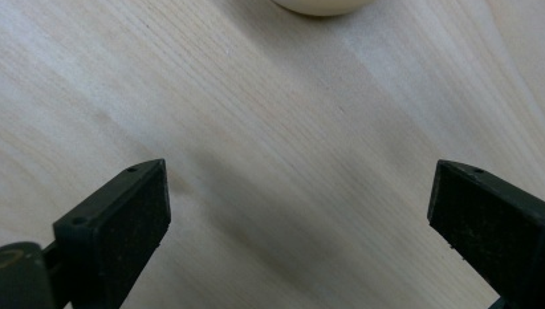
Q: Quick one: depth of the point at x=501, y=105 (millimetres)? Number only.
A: 124
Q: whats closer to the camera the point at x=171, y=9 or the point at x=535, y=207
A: point at x=535, y=207
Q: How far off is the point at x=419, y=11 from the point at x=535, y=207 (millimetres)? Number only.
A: 84
